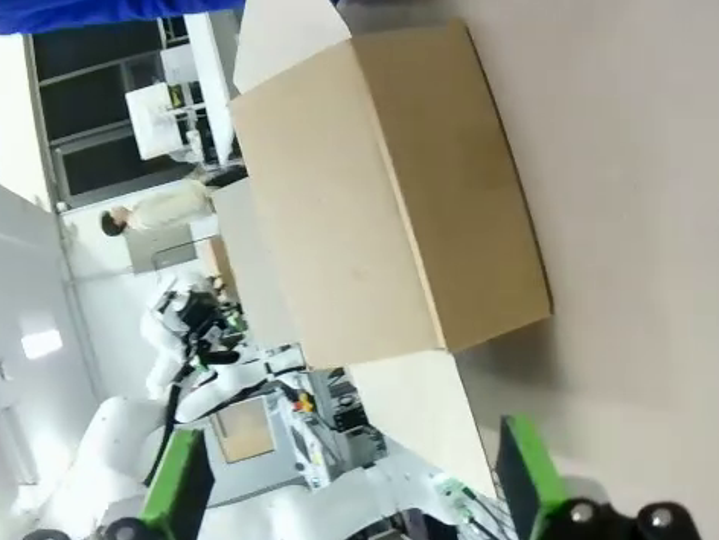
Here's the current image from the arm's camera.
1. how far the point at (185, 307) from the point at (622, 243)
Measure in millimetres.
My estimate is 811 millimetres.
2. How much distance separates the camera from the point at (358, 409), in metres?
It's about 2.342 metres away.
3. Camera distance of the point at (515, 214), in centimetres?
Close to 41.6 centimetres.
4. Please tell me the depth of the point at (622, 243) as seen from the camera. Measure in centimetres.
Around 33.2 centimetres.
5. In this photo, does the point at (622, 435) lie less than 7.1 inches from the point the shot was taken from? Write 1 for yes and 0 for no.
0
